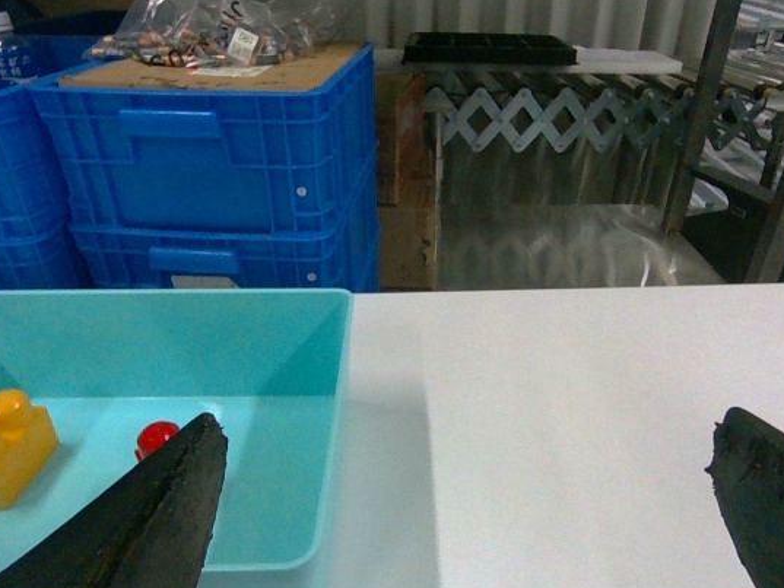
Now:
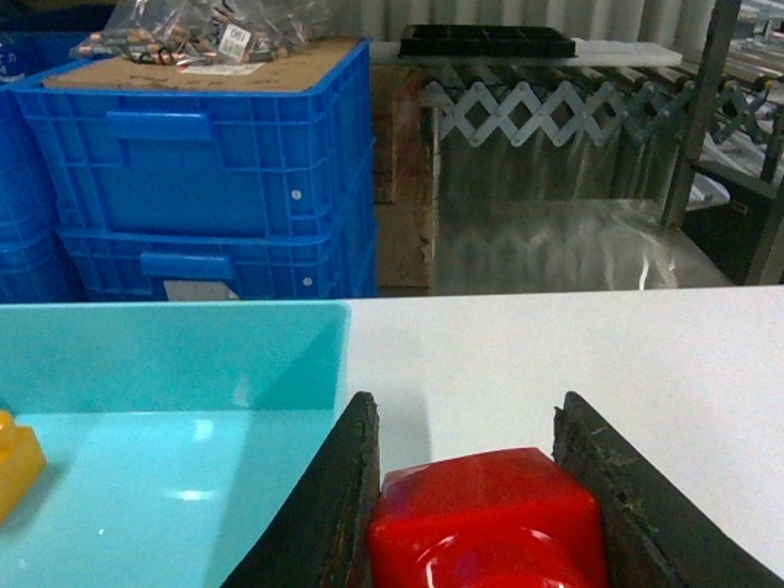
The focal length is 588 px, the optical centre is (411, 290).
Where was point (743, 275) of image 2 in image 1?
[741, 278]
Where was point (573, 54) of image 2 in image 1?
[574, 62]
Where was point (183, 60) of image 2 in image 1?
[192, 62]
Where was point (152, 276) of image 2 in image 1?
[160, 270]
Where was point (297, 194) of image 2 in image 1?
[302, 191]
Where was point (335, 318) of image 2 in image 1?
[338, 306]
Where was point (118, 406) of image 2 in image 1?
[128, 391]
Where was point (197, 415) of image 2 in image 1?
[204, 399]
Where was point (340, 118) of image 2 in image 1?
[345, 119]
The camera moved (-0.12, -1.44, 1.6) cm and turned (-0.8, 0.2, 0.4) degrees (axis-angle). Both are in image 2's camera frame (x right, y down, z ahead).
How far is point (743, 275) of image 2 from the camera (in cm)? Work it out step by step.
Same point in image 1: (741, 278)
Lens distortion: small
Without the rotation = (741, 278) rotated by (0.8, -0.2, -0.4) degrees = (738, 268)
Parallax in y = 268 - 275 = -7 px, too small to triangulate
Depth by eye ≈ 120.4 cm
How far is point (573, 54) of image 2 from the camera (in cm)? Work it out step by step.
Same point in image 1: (574, 62)
Lens distortion: small
Without the rotation = (574, 62) rotated by (0.8, -0.2, -0.4) degrees = (571, 52)
Parallax in x = 571 - 573 = -2 px, too small to triangulate
Depth by eye ≈ 158.1 cm
